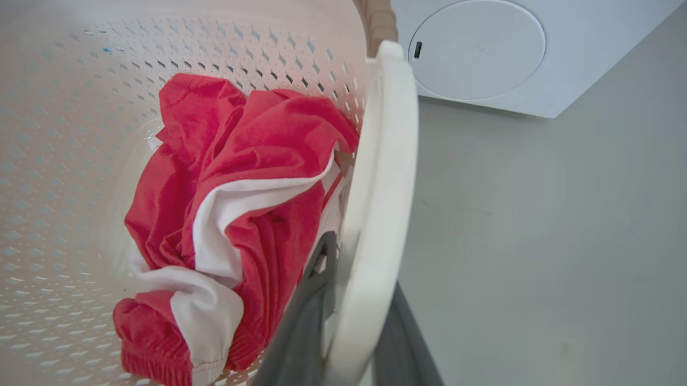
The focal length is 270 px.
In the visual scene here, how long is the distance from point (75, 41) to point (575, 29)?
0.356m

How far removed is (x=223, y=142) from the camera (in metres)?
0.170

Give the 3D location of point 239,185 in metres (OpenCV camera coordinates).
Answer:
(-0.043, -0.012, 0.108)

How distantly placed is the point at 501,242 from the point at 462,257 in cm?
3.3

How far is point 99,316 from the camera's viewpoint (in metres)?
0.198

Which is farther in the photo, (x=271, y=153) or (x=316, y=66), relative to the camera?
(x=316, y=66)

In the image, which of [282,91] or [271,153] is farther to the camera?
[282,91]

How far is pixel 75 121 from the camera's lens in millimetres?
215

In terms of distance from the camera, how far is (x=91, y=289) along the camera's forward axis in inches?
8.61

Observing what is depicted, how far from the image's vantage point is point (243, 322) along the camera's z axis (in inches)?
5.01

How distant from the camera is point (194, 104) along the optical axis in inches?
8.57

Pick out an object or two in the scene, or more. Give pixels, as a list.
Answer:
- white washing machine [537, 91]
- round door [477, 51]

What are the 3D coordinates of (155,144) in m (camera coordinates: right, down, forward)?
(-0.183, -0.069, 0.253)

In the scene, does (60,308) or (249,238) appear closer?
(249,238)

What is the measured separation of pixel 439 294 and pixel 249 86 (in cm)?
22.4

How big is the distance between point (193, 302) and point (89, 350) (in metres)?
0.120

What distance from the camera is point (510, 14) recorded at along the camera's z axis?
182mm

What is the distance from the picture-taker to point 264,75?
0.184 metres
